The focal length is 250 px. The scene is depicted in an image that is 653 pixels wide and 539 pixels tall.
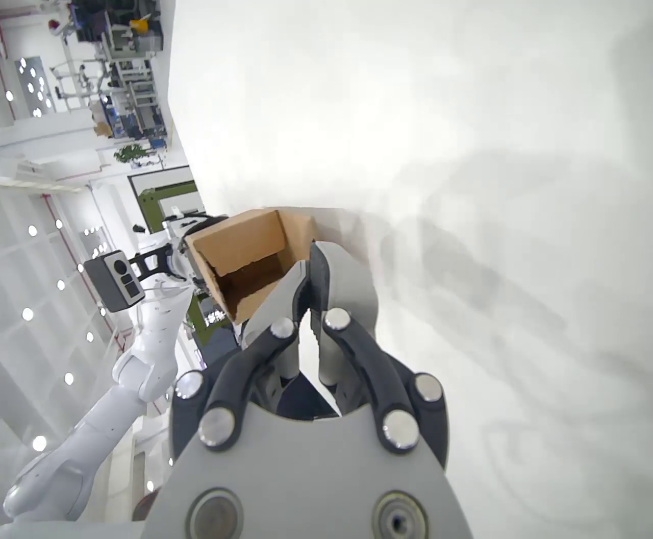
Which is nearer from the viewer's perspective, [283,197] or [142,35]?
[283,197]

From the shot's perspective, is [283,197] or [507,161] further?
[283,197]

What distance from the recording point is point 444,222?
0.339 ft

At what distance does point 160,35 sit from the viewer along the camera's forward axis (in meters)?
2.75

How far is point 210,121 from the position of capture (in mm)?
350

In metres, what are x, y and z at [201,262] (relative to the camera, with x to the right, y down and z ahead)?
(-0.100, 0.003, 0.212)

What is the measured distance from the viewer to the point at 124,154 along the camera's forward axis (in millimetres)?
5120

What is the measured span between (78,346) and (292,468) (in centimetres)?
756.2

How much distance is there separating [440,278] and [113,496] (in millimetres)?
6325

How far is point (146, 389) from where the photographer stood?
0.50m

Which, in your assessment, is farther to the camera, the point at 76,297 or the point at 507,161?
the point at 76,297

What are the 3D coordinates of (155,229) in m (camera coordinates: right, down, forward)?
(-0.601, -0.107, 0.898)

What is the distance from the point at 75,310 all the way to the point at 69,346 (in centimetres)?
93.4

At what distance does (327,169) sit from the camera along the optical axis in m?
0.16

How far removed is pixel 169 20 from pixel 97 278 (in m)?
3.48

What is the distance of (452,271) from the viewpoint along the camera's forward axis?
10.9cm

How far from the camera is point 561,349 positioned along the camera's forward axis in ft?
0.26

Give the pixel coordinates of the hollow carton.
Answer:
[240, 244]
